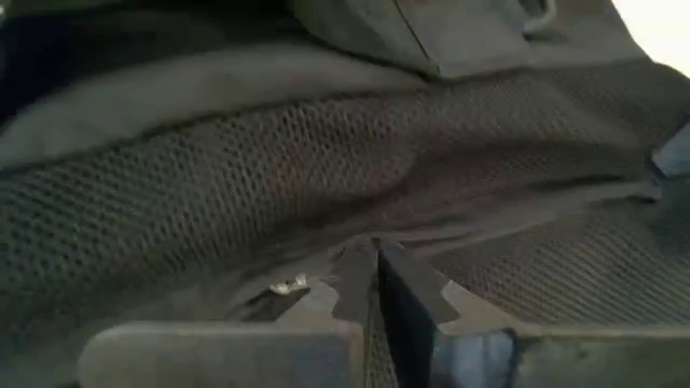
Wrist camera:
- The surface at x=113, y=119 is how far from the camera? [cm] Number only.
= 9.3
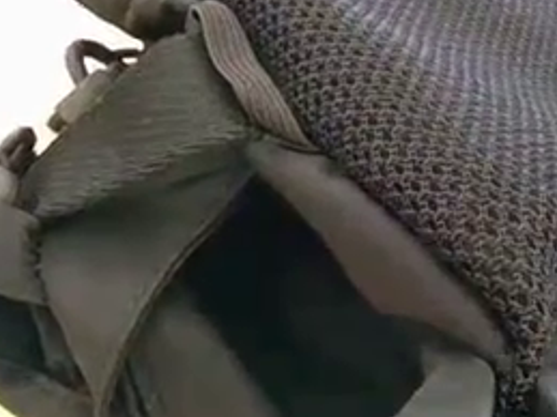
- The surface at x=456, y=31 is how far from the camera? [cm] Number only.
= 13.8
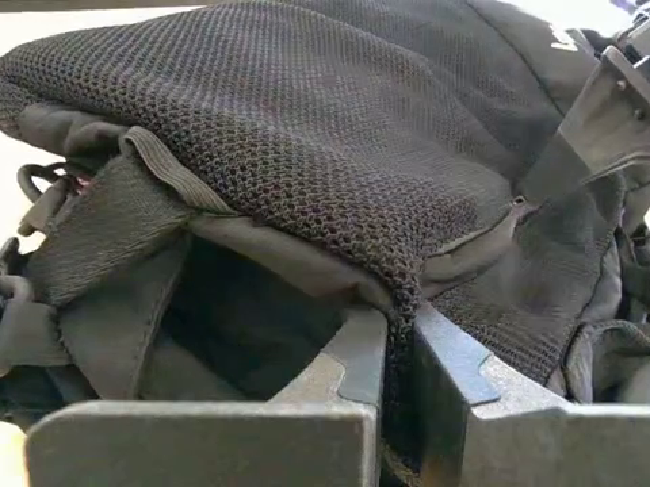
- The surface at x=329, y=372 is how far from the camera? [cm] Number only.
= 6.8
